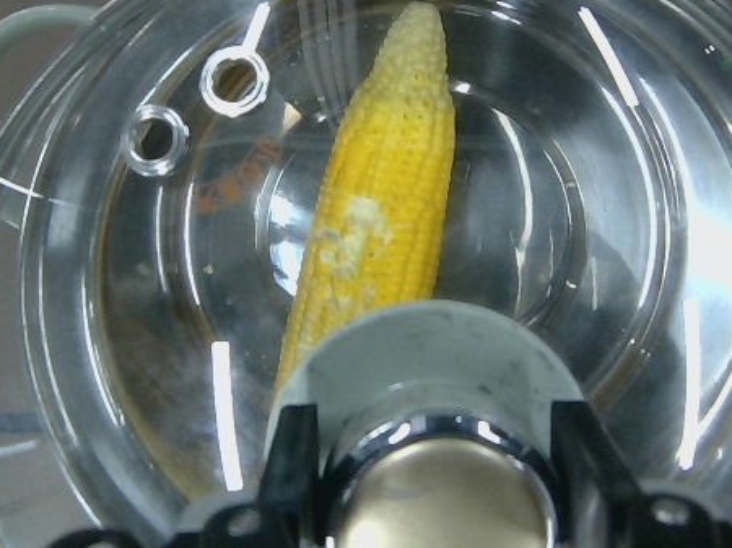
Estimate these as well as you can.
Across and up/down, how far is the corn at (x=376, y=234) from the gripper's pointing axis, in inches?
left: 0.5; up: 1.0
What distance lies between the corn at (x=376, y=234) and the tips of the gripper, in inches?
4.0
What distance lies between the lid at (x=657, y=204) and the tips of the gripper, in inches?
5.7
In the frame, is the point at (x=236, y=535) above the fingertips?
no
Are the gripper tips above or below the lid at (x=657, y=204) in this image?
below
